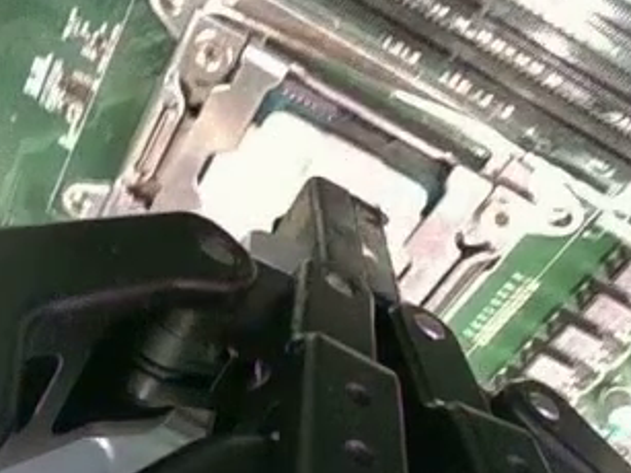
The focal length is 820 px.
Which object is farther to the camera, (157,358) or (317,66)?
(317,66)

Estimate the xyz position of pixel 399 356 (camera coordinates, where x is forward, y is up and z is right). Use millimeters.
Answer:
(118, -17, 12)

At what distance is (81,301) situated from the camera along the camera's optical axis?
89 mm

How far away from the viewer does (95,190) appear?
7.57 inches

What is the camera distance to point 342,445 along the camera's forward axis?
0.268 ft

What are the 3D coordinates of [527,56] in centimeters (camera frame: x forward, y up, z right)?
(16.3, 3.5, 4.1)

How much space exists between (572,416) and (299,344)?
48 millimetres

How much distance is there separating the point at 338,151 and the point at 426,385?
7.4 cm

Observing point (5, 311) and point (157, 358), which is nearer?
point (5, 311)

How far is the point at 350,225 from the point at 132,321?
55mm

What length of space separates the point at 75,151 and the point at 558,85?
0.352 feet

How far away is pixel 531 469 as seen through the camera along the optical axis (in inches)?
3.71

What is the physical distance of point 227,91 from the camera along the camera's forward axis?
0.555 ft

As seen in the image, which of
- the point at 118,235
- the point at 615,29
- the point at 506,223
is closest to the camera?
the point at 118,235

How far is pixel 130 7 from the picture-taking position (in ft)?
0.554

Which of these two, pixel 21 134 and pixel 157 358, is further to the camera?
pixel 21 134

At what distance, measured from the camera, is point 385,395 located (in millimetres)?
94

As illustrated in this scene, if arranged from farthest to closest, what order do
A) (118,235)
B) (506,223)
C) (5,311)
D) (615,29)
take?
1. (506,223)
2. (615,29)
3. (118,235)
4. (5,311)

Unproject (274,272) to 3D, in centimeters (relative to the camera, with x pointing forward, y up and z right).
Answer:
(12.3, -0.6, -0.6)

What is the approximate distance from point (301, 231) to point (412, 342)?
3.5cm

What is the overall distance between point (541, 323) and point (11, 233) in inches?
5.53

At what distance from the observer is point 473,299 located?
19.6cm

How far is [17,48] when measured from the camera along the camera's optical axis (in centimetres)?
17.7
